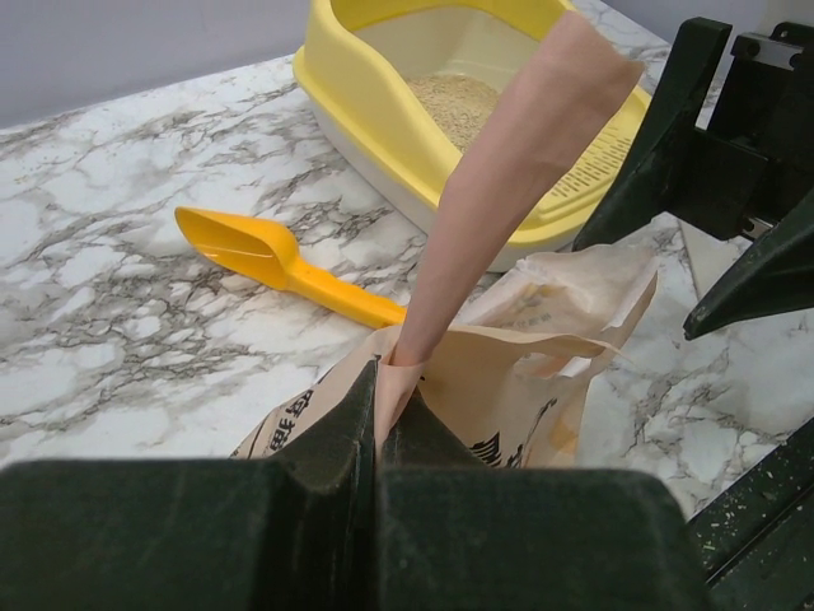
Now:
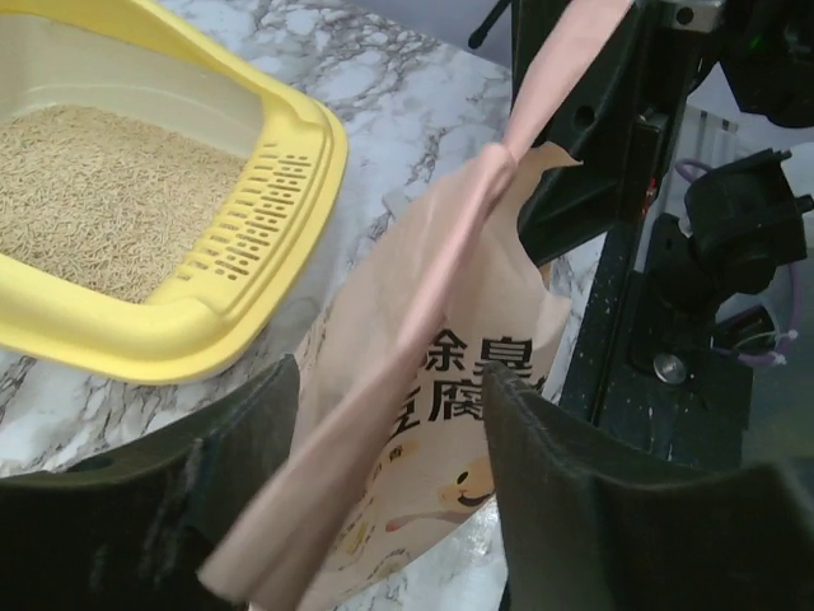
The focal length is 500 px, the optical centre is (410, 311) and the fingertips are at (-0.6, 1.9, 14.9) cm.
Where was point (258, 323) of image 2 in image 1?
[564, 230]
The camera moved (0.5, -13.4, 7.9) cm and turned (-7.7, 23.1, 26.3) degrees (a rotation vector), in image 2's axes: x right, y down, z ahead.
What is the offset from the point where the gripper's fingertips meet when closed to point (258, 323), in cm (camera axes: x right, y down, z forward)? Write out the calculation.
Same point in image 1: (564, 230)
Lens distortion: small
With the camera's turn undone = (564, 230) rotated by (7.7, -23.1, -26.3) degrees = (298, 148)
Disparity in y = 148 − 323 = -175 px
Pixels from centre = 148 − 311 = -163 px
Depth = (focal length × move down − pixels from centre × move ahead) ÷ disparity = (500 × (-13.4) − (-163) × 7.9) ÷ (-175) = (-6700 − (-1287.7)) ÷ (-175) = -5412.3 ÷ (-175) = 30.9 cm
Right of the camera = (x − centre x) × depth ÷ focal length = (258 − 410) × 30.9 ÷ 500 = -9.4 cm
Down from the camera = (y − centre y) × depth ÷ focal length = (323 − 311) × 30.9 ÷ 500 = 0.7 cm
Offset = (right, down, depth) − fingertips = (-9.4, 0.7, 30.9) − (-0.6, 1.9, 14.9) = (-8.8, -1.2, 16.0) cm
Between the fingers? no
